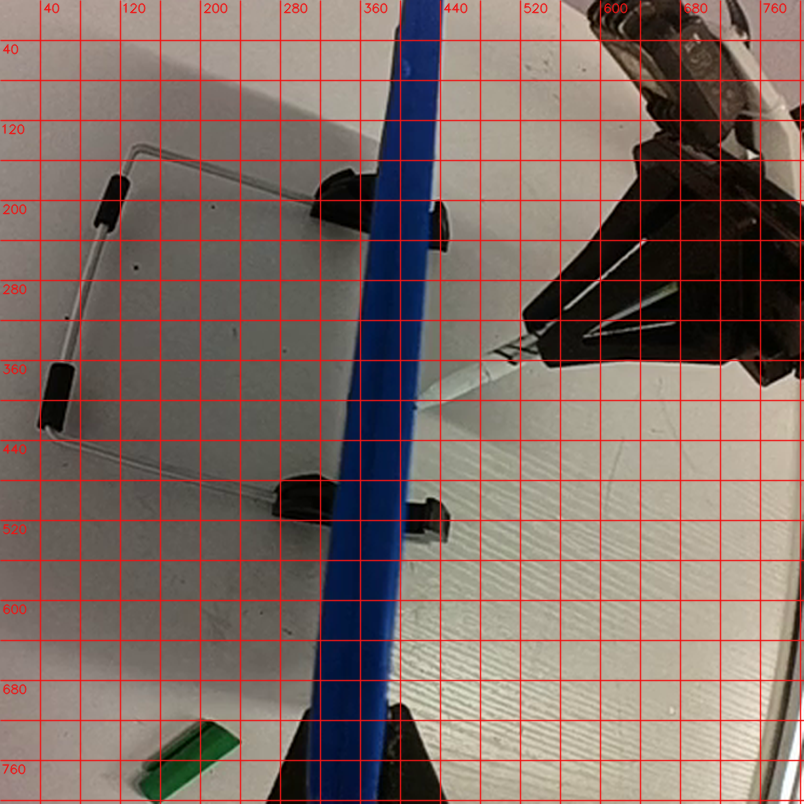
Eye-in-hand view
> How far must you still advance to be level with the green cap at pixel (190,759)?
about 3 inches
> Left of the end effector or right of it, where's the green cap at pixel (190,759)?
left
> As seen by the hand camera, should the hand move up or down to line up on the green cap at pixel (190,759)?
down
